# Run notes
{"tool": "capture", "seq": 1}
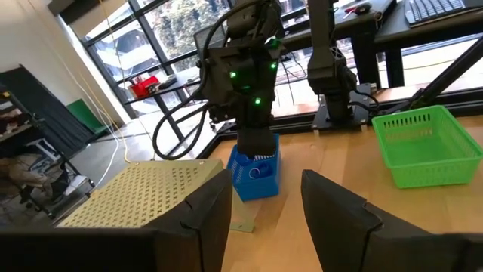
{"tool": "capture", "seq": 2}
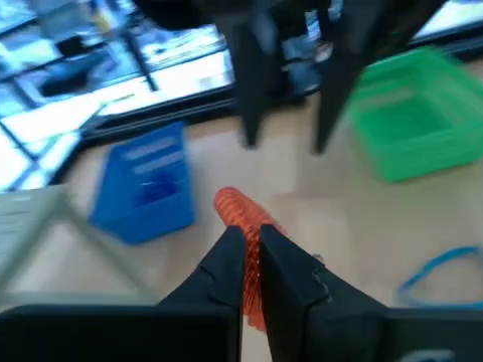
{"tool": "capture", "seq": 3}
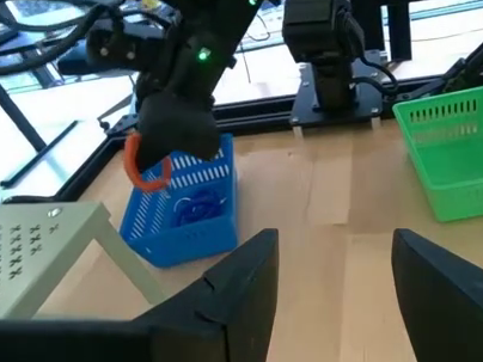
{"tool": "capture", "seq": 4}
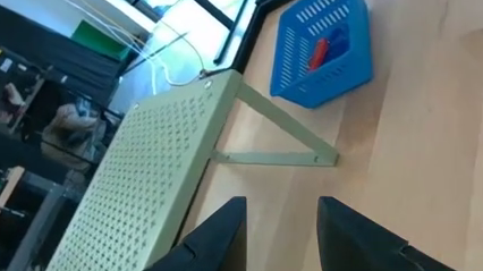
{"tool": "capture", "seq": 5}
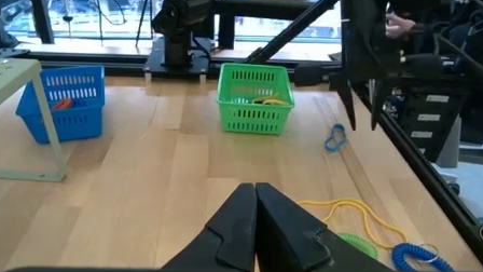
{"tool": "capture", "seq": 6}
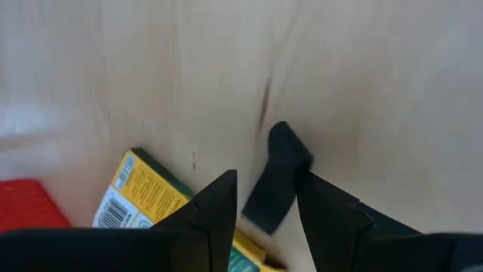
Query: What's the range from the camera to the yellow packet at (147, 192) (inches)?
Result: 5.5 inches from the camera.
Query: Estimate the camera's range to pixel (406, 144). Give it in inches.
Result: That's 4.0 inches.
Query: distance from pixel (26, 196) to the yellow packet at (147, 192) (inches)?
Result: Approximately 4.2 inches.
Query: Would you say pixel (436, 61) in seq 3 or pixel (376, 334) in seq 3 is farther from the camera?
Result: Pixel (436, 61) in seq 3, I'd say.
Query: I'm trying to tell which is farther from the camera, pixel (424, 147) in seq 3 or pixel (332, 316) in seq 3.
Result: Looks like pixel (424, 147) in seq 3.
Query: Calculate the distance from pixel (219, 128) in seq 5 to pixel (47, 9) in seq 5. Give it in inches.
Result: About 78.4 inches apart.
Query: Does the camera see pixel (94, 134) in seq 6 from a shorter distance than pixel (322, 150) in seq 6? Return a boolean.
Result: false
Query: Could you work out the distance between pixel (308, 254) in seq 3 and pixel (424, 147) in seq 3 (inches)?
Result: ~7.8 inches
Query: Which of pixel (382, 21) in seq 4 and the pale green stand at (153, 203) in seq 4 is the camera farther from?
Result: Pixel (382, 21) in seq 4 is further away.
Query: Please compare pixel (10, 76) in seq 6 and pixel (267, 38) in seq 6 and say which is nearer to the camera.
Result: Pixel (267, 38) in seq 6 is nearer.
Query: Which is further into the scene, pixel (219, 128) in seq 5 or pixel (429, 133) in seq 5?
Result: It would be pixel (429, 133) in seq 5.
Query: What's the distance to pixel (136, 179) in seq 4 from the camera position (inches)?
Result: It's about 13.7 inches away.
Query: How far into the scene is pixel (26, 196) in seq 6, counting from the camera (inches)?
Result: I'd estimate 6.9 inches.
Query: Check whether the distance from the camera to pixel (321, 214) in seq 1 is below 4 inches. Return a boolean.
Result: true
